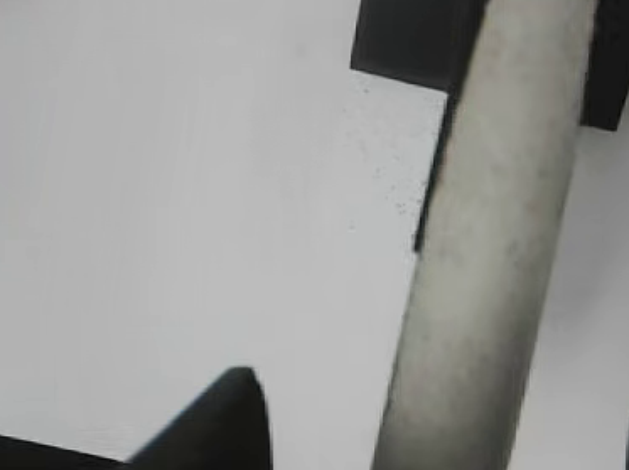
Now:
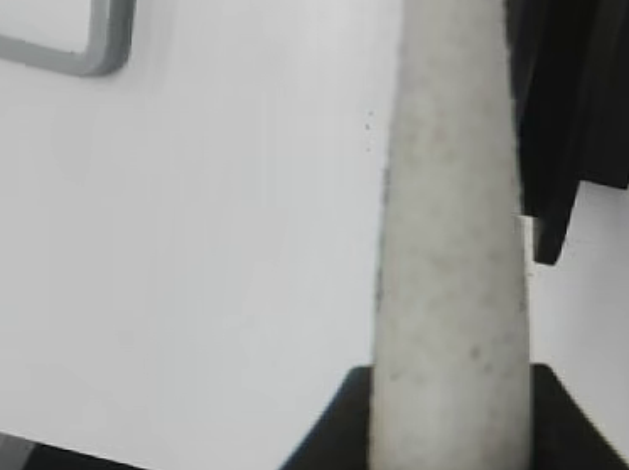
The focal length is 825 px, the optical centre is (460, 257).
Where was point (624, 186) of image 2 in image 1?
[613, 127]
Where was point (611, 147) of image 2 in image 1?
[596, 79]
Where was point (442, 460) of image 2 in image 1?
moved
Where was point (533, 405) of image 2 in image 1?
on the gripper
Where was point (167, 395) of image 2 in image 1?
[76, 366]
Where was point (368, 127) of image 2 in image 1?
[297, 52]
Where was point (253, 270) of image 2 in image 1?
[167, 225]
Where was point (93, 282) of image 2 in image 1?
out of view
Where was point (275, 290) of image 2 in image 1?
[195, 248]
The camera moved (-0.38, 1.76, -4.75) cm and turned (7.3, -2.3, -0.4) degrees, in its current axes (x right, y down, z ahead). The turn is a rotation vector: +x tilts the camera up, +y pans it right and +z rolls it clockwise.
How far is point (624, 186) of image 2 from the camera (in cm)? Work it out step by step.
Match in image 1: (613, 127)
Lens distortion: small
Corrected for the turn = (613, 127) rotated by (-7.3, 2.3, 0.4) degrees = (646, 234)
Parallax in y = 234 - 186 = 48 px
Pixels from centre = 234 - 257 = -23 px
Depth = (focal length * move down - pixels from centre * move ahead) / parallax = (825 * 1.76 - (-23) * (-4.75)) / 48 = (1452 - 109.25) / 48 = 1342.75 / 48 = 28.0 cm
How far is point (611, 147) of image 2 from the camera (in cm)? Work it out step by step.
Match in image 1: (596, 79)
Lens distortion: small
Corrected for the turn = (596, 79) rotated by (-7.3, 2.3, 0.4) degrees = (628, 187)
Parallax in y = 187 - 147 = 40 px
Pixels from centre = 187 - 257 = -70 px
Depth = (focal length * move down - pixels from centre * move ahead) / parallax = (825 * 1.76 - (-70) * (-4.75)) / 40 = (1452 - 332.5) / 40 = 1119.5 / 40 = 28.0 cm
